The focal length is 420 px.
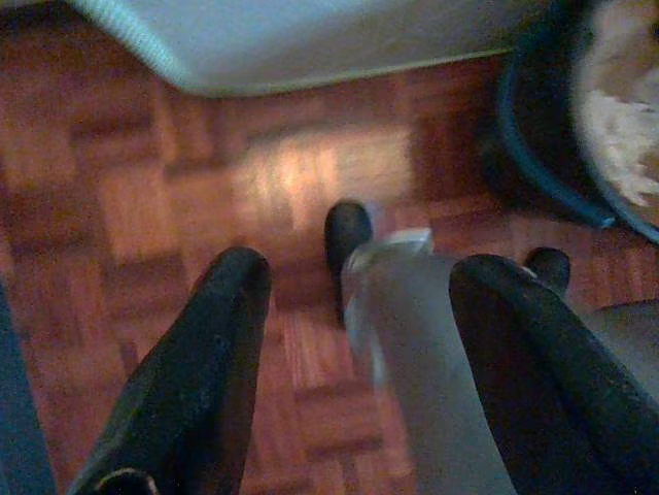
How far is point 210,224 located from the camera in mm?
619

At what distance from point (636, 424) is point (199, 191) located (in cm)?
61.6

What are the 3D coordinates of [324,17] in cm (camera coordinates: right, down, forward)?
(-0.7, -22.4, 41.0)

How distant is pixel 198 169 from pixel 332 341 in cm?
32.4

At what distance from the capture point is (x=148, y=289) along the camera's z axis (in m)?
0.627

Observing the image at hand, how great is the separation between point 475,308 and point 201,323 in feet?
0.190

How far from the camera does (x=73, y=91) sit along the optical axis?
0.598 m

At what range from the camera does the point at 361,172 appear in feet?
2.043

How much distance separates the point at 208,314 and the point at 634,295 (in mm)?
762

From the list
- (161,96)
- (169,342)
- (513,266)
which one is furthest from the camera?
(161,96)

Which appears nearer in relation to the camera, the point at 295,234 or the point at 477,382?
the point at 477,382

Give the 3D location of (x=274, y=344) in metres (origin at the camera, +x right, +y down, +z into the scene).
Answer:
(-0.087, 0.151, 0.638)

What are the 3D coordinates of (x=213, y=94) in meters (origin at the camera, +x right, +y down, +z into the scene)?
(-0.164, -0.210, 0.580)

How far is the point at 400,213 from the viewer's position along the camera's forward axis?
2.040 feet

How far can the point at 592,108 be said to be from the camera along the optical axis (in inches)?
18.00

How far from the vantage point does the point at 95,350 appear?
63.4 cm

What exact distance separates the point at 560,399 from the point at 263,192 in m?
0.581

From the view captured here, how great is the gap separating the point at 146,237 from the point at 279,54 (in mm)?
330

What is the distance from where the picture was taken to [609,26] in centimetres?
39.5

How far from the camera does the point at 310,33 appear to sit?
1.447 ft

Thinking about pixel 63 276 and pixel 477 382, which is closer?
pixel 477 382

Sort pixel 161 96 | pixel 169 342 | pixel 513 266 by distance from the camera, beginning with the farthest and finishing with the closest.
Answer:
pixel 161 96
pixel 513 266
pixel 169 342
